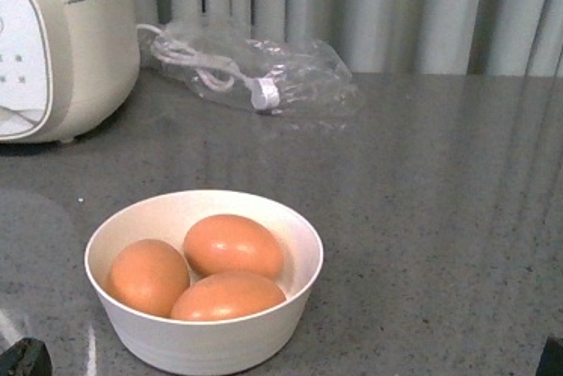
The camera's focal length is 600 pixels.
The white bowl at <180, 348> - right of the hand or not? Nope.
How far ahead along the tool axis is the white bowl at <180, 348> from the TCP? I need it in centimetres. About 12.7 cm.
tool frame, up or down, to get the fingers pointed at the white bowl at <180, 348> Down.
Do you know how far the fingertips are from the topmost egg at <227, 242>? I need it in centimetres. About 22.6 cm.
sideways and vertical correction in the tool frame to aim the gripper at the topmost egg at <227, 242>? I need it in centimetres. Left by 1.2 cm, then down by 10.4 cm.
